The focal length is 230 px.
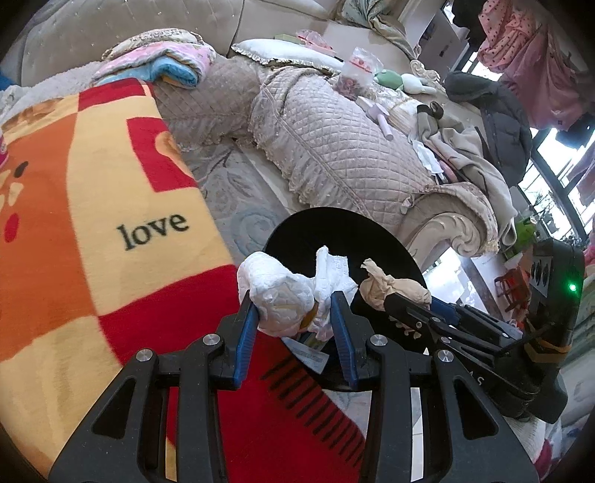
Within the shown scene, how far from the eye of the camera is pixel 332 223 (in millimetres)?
272

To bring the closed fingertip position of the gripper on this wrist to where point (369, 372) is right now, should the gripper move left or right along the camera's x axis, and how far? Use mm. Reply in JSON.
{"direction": "right", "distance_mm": 25}

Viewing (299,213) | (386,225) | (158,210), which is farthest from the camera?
(386,225)

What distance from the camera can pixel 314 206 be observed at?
0.841m

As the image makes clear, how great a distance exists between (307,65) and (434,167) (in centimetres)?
88.7

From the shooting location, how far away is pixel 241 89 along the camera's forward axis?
33.02 inches

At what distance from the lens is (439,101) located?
2.814 feet

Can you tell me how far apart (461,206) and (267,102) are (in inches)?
33.94

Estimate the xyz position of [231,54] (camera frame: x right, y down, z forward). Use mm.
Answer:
(-417, -1260, 1099)

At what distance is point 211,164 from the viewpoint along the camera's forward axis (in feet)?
3.069

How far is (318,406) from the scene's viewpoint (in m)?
0.125

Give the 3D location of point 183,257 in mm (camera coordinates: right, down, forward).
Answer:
(-79, 11, 150)

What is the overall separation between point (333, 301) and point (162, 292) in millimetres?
107

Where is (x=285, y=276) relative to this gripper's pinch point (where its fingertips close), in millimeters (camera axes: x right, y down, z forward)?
(-4, -18, -22)

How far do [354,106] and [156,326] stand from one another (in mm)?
986

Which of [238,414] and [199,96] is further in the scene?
[199,96]

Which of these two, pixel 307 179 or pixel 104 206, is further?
pixel 307 179

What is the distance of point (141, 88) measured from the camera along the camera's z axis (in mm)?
272

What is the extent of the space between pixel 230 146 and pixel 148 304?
42.69 inches

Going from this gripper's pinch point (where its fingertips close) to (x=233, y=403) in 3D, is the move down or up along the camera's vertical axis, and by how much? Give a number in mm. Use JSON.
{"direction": "down", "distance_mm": 59}

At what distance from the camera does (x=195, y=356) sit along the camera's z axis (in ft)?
0.218

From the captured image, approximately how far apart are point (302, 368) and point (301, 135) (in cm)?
82.7

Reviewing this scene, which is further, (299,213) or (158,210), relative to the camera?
(299,213)

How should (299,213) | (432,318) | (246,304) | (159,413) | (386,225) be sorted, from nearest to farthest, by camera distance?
1. (159,413)
2. (246,304)
3. (432,318)
4. (299,213)
5. (386,225)

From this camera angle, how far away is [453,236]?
490mm

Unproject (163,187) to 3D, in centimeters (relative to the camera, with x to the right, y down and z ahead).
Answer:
(-11.6, -5.0, 17.6)

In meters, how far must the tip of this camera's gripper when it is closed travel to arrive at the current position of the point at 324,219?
0.151
